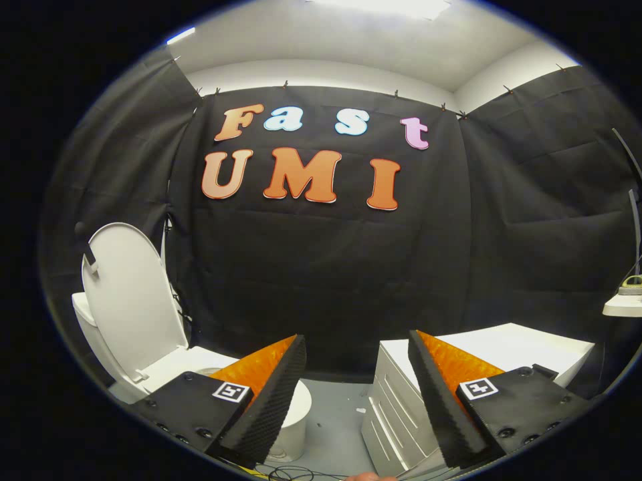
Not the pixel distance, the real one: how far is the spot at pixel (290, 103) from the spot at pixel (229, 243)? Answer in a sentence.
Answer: The spot at pixel (229, 243) lies at a distance from the spot at pixel (290, 103) of about 47 inches.
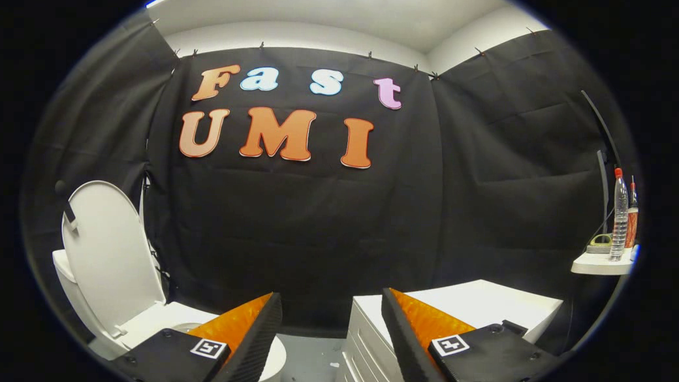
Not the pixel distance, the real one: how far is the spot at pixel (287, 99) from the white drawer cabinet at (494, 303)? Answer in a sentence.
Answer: The white drawer cabinet at (494, 303) lies at a distance from the spot at pixel (287, 99) of about 63 inches.
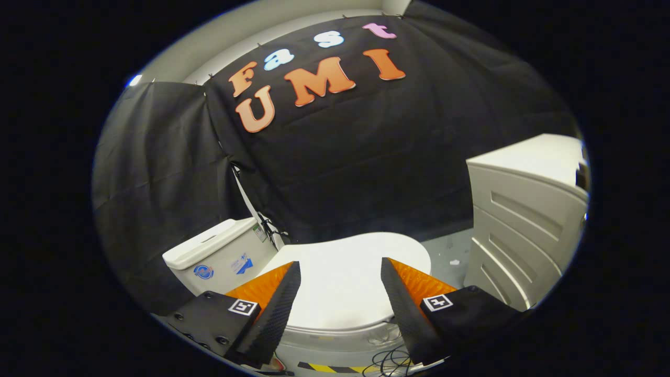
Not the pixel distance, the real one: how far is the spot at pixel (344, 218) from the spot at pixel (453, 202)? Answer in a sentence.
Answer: The spot at pixel (453, 202) lies at a distance from the spot at pixel (344, 218) of about 21 inches.
